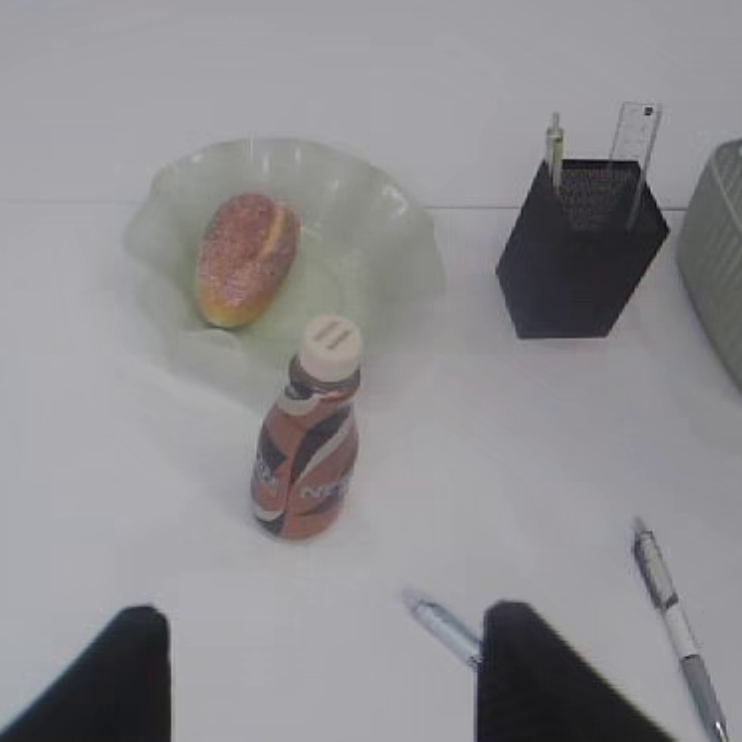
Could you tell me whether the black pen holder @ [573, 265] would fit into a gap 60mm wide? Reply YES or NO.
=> NO
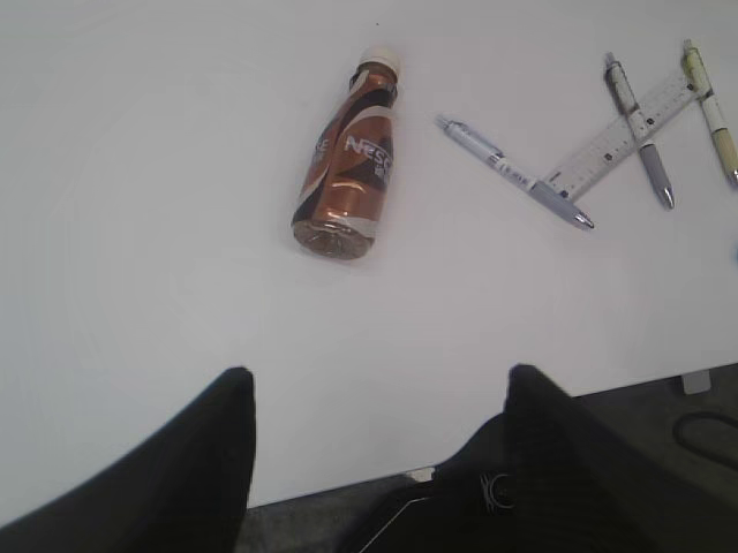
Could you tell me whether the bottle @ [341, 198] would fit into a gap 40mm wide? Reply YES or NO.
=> NO
